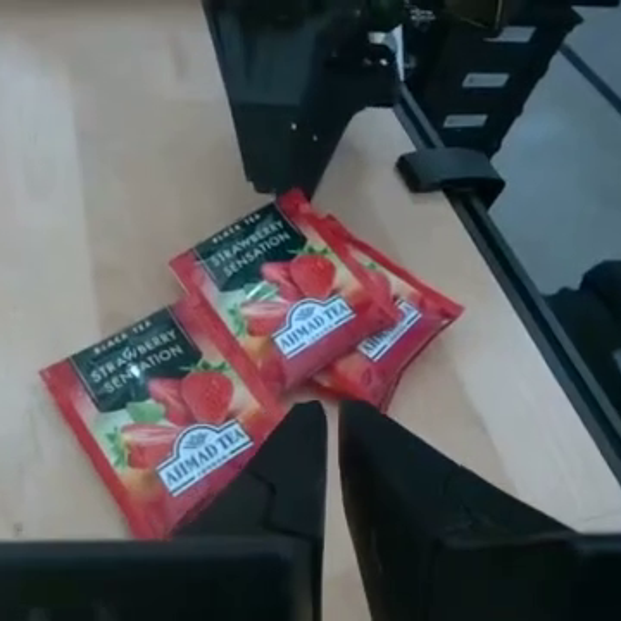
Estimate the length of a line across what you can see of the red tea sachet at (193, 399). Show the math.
Physical size ≈ 6.4 cm
Edge pixels: (91, 460), (252, 365)
Apparent size = √((252 − 91)² + (460 − 365)²) = 187 px
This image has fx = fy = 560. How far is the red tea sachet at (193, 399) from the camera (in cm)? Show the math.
Depth = focal length × physical size ÷ apparent size = 560 × 6.4 ÷ 187 = 19.2 cm
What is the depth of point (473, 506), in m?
0.064
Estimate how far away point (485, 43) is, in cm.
47.0
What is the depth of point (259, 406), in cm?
19.7
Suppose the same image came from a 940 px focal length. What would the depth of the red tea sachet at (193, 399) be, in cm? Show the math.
Depth = focal length × physical size ÷ apparent size = 940 × 6.4 ÷ 187 = 32.2 cm
